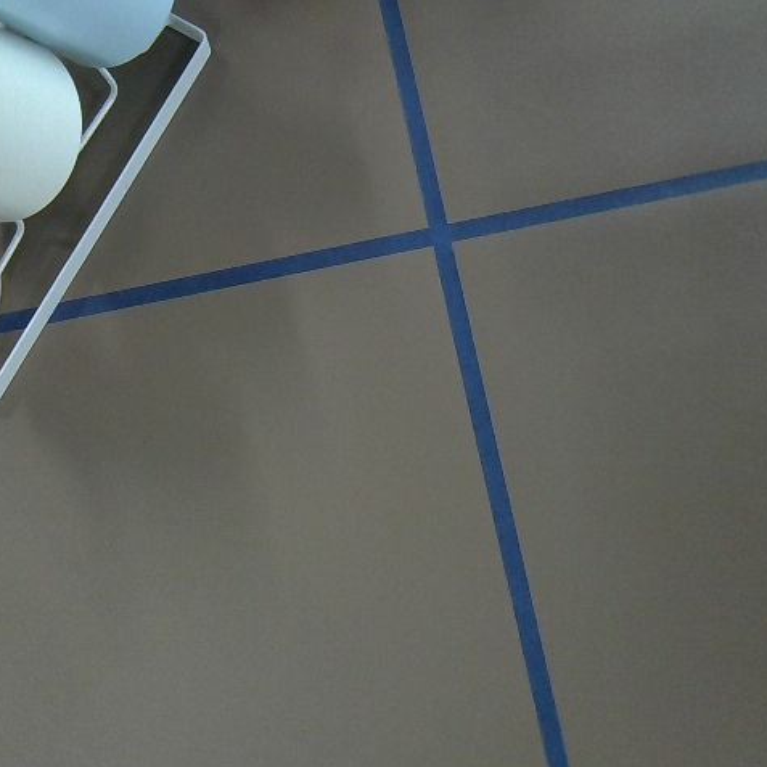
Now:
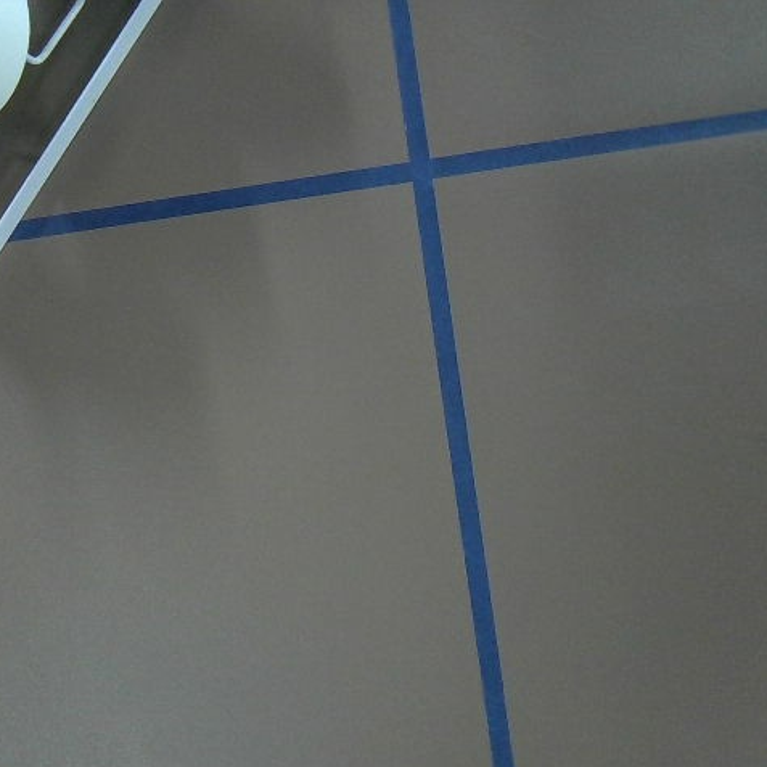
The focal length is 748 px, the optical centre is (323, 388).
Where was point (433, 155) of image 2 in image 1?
[450, 220]
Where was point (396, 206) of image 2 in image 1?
[418, 269]
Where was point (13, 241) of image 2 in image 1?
[52, 323]
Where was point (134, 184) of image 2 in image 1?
[168, 262]
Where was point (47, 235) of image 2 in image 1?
[85, 315]
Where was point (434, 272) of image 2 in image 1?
[460, 329]
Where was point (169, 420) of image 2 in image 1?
[212, 486]
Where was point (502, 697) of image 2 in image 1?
[560, 743]
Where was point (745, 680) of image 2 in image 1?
out of view
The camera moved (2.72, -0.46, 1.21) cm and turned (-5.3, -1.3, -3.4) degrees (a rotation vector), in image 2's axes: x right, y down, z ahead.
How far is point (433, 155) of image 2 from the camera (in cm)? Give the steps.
Match in image 1: (450, 220)
Lens distortion: small
With the camera's turn undone = (450, 220) rotated by (5.3, 1.3, 3.4) degrees = (483, 153)
Shift in x = 483 − 433 = 50 px
Pixels from centre = 483 − 323 = 160 px
Depth = (focal length × move right − pixels from centre × move ahead) / shift = (748 × 2.72 − 160 × 1.21) / 50 = (2034.56 − 193.6) / 50 = 1840.96 / 50 = 36.8 cm
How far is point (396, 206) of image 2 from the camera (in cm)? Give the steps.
Match in image 1: (418, 269)
Lens distortion: small
With the camera's turn undone = (418, 269) rotated by (5.3, 1.3, 3.4) degrees = (446, 203)
Shift in x = 446 − 396 = 50 px
Pixels from centre = 446 − 323 = 123 px
Depth = (focal length × move right − pixels from centre × move ahead) / shift = (748 × 2.72 − 123 × 1.21) / 50 = (2034.56 − 148.83) / 50 = 1885.73 / 50 = 37.7 cm
